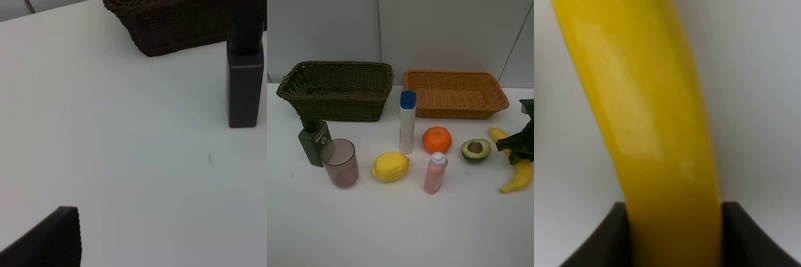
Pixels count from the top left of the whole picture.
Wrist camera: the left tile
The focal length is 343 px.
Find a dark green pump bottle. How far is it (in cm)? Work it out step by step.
Location: (246, 79)
Endpoints: (228, 61), (264, 61)
Apparent span = 264 − 228 = 36 px
Physical span ≈ 3.5 cm
Distance = focal length × physical span / apparent span = 343 × 3.5 / 36 = 33.3 cm
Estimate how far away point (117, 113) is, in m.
0.460
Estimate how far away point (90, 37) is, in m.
0.556
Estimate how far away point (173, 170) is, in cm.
40.1
